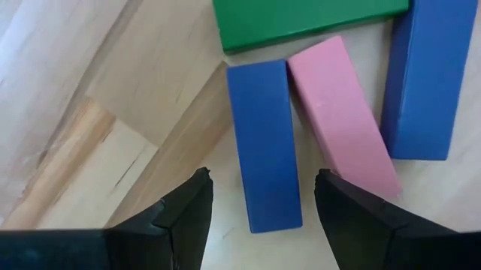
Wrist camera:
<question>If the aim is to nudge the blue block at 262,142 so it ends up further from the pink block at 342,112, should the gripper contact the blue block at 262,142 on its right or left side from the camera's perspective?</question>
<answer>right</answer>
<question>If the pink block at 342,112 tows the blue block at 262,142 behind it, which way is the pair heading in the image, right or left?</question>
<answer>right</answer>
